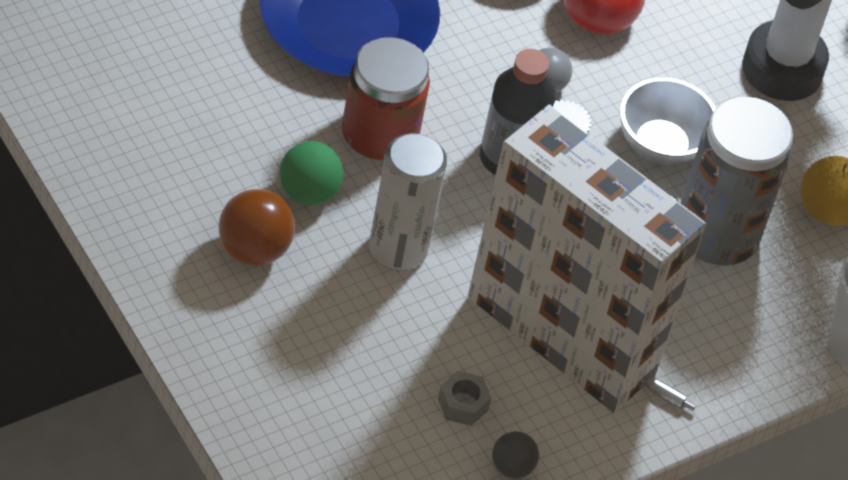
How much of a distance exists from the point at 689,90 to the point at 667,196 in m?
0.336

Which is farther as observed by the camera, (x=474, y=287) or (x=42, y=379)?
(x=42, y=379)

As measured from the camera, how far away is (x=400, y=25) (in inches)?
112.10

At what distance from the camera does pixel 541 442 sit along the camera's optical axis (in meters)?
2.590

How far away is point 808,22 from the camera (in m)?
2.789

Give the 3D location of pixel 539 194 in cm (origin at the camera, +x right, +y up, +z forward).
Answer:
(9.5, 3.7, 250.7)

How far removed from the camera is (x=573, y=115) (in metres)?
2.803

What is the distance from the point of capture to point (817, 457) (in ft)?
12.398

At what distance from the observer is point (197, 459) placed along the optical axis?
2.564 meters

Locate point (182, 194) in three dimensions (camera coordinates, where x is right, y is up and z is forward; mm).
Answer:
(-214, 40, 2701)

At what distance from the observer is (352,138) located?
8.989ft

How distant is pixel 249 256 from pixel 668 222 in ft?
1.259

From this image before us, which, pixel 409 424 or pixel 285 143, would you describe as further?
pixel 285 143

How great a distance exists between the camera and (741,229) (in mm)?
2681

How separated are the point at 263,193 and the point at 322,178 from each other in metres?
0.065

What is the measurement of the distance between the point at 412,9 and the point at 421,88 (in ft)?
0.598

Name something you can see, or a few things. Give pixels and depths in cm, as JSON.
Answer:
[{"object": "plug", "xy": [669, 393], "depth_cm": 262.3}, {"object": "nut", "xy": [467, 387], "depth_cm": 260.3}]

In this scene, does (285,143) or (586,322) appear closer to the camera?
(586,322)
